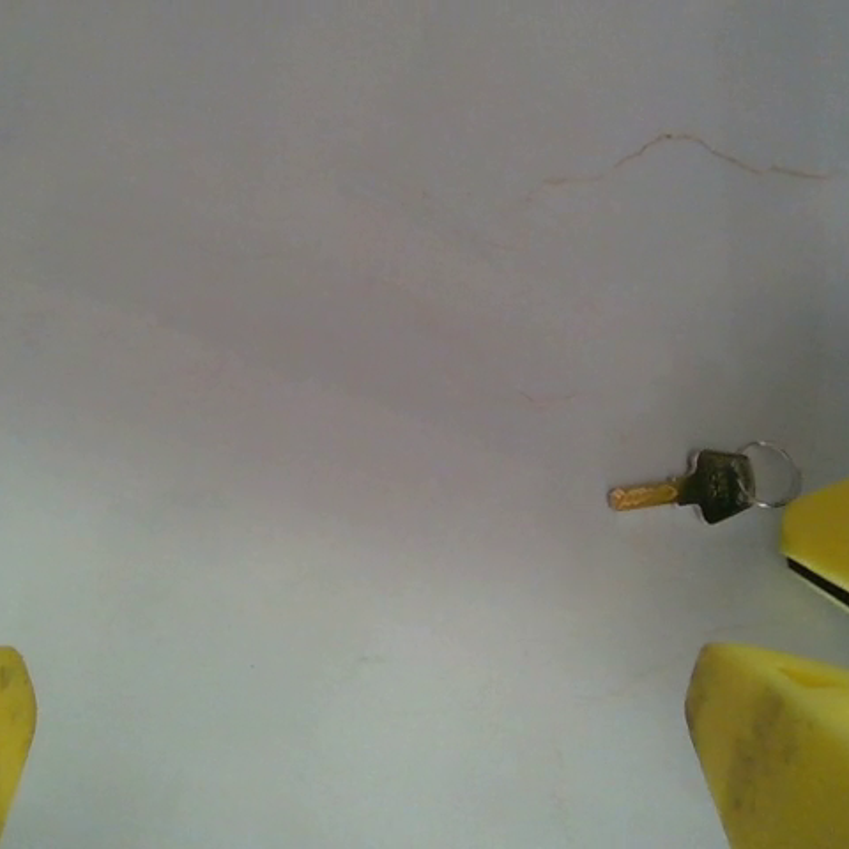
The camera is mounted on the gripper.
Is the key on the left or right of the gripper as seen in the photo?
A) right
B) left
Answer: A
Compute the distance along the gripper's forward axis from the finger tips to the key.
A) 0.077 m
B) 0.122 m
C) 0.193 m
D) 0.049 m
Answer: B
